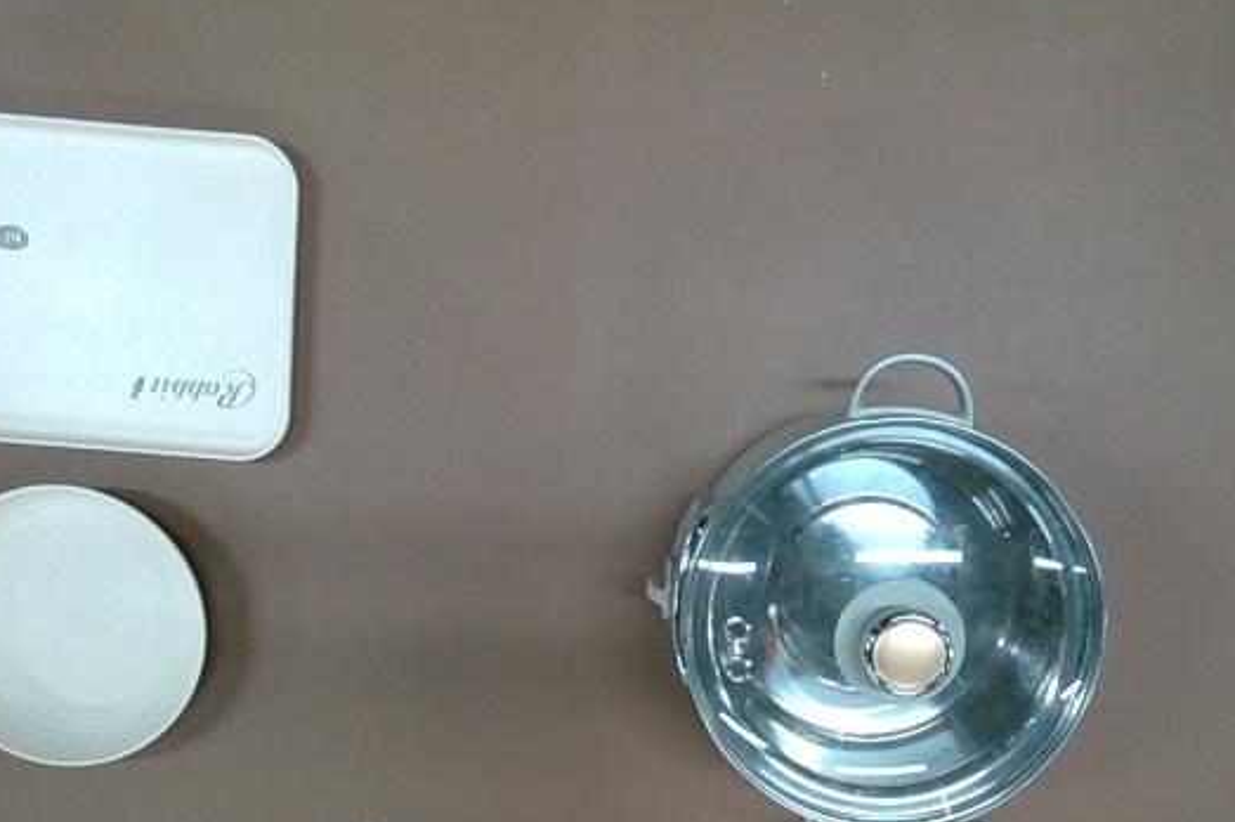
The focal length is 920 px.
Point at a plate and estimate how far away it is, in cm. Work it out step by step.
Location: (90, 622)
Opposite edges: (89, 490), (89, 764)
Size in the image = 764 - 490 = 274 px
Physical size ≈ 19.5 cm
Depth = focal length * physical size / size in the image = 920 * 19.5 / 274 = 65.5 cm
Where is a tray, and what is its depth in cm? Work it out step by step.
Location: (131, 246)
Opposite edges: (121, 449), (138, 126)
Size in the image = sqrt((138 - 121)^2 + (449 - 126)^2) = 323 px
Physical size ≈ 22.1 cm
Depth = focal length * physical size / size in the image = 920 * 22.1 / 323 = 62.9 cm
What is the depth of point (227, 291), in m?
0.63
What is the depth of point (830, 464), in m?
0.58
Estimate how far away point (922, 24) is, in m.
0.61
